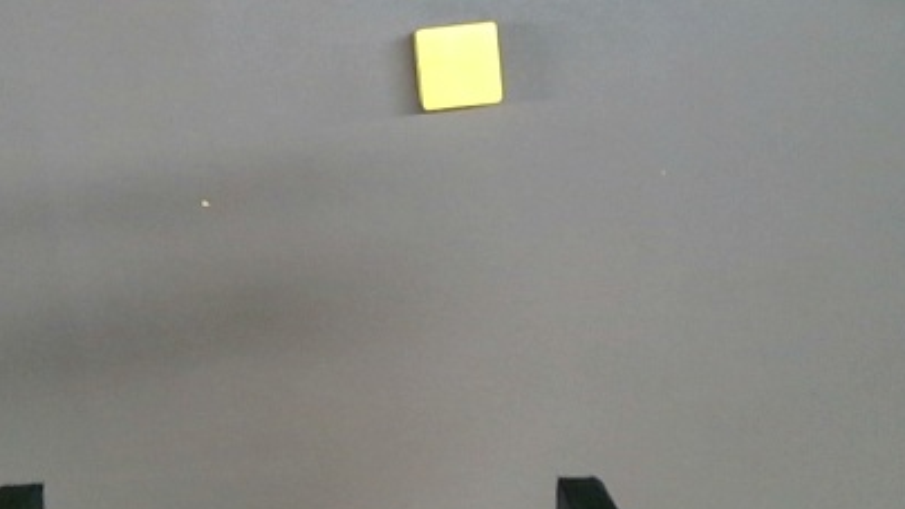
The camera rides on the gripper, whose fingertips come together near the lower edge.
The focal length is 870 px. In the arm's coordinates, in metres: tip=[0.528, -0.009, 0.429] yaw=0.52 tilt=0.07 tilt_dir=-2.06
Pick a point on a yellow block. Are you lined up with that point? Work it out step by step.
Yellow block: pixel (455, 59)
Spot straight below the gripper: (372, 173)
Error right in the image ≈ 0.053 m
Error up in the image ≈ 0.077 m
Image right, in the arm's axes = (cos(yaw), sin(yaw)) = (cos(0.52), sin(0.52)) = (0.868, 0.497)
Image up, in the arm's axes = (-sin(yaw), cos(yaw)) = (-0.497, 0.868)
Move = error right · image right + error up · image up = 0.053 · (0.868, 0.497) + 0.077 · (-0.497, 0.868) = (0.008, 0.093) m
Goal = tip + move = (0.528, -0.009) + (0.008, 0.093) = (0.536, 0.084) m
Distance to move = √(0.008² + 0.093²) = 0.093 m
Lined up (within 0.02 m)? 0.093 ≥ 0.02, so no
